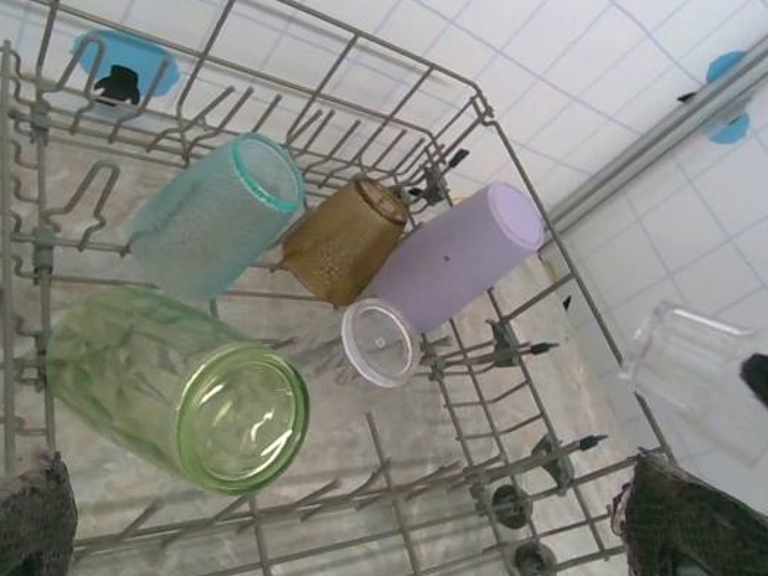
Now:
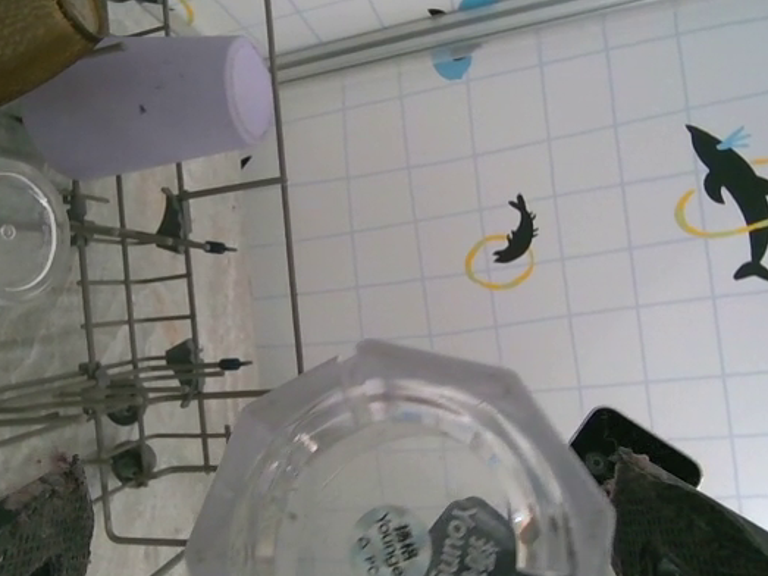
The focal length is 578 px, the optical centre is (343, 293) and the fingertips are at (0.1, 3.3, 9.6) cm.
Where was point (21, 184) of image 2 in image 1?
[382, 314]
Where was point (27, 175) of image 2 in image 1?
[384, 307]
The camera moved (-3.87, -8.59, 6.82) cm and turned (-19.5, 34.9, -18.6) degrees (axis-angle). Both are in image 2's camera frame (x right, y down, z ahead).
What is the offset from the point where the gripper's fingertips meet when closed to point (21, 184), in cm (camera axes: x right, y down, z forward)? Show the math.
Match in image 1: (382, 314)
Lens distortion: small
With the camera's turn undone = (382, 314) rotated by (19.5, -34.9, 18.6) degrees = (17, 41)
Parallax in y = 41 - 184 = -143 px
Pixels from centre = 41 - 293 = -252 px
Depth = (focal length * move down - pixels from centre * move ahead) / parallax = (578 * (-8.59) - (-252) * 6.82) / (-143) = (-4965.02 - (-1718.64)) / (-143) = -3246.38 / (-143) = 22.7 cm
Right of the camera ~ -12.8 cm
Down from the camera ~ -4.3 cm
From the fingertips = (right, down, depth) - fingertips = (-12.8, -4.3, 22.7) - (0.1, 3.3, 9.6) = (-12.9, -7.6, 13.1) cm
Between the fingers? no
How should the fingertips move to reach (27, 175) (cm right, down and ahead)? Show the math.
Match in image 1: (384, 307)
Lens distortion: small
With the camera's turn undone = (384, 307) rotated by (19.5, -34.9, 18.6) degrees = (22, 34)
Parallax in y = 34 - 175 = -141 px
Pixels from centre = 34 - 293 = -259 px
Depth = (focal length * move down - pixels from centre * move ahead) / parallax = (578 * (-8.59) - (-259) * 6.82) / (-141) = (-4965.02 - (-1766.38)) / (-141) = -3198.64 / (-141) = 22.7 cm
Right of the camera ~ -12.6 cm
Down from the camera ~ -4.7 cm
From the fingertips = (right, down, depth) - fingertips = (-12.6, -4.7, 22.7) - (0.1, 3.3, 9.6) = (-12.7, -8.0, 13.1) cm
Between the fingers? no
